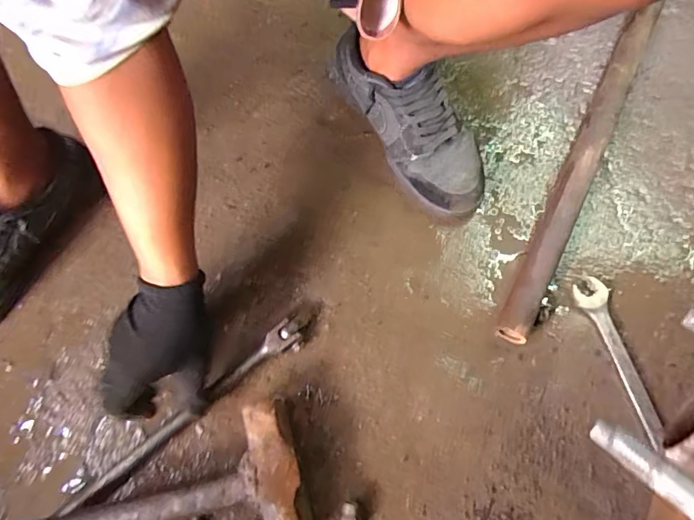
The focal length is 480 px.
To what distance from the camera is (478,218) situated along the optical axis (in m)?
0.567

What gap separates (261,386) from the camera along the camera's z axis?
1.653 feet

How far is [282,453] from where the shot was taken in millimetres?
443

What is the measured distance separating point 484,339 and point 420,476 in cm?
15.4

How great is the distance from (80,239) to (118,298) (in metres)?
0.088

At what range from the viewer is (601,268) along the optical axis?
547 millimetres

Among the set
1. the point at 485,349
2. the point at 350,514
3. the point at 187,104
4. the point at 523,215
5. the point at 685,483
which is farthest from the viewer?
the point at 523,215

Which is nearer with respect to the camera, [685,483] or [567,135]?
[685,483]

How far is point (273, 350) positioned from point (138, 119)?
262 millimetres

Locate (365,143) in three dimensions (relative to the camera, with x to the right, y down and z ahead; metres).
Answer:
(0.023, -0.149, 0.601)

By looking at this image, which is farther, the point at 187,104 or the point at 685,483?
the point at 187,104

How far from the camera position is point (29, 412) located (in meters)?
0.487

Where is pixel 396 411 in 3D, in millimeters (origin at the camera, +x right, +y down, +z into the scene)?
(49, 154, 496)

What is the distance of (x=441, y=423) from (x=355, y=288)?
0.165m

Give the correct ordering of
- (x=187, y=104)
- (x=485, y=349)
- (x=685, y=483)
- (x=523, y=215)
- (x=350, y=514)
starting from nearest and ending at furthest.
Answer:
1. (x=685, y=483)
2. (x=187, y=104)
3. (x=350, y=514)
4. (x=485, y=349)
5. (x=523, y=215)

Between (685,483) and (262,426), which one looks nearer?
(685,483)

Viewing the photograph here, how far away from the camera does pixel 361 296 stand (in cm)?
53.6

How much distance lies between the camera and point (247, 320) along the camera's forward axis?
51.8 cm

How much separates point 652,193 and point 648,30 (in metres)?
0.224

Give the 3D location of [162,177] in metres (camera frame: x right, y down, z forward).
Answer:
(-0.150, -0.067, 0.379)

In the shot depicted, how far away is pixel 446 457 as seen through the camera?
481 mm

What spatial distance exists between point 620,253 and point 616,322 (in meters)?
0.083

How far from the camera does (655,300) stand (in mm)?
535
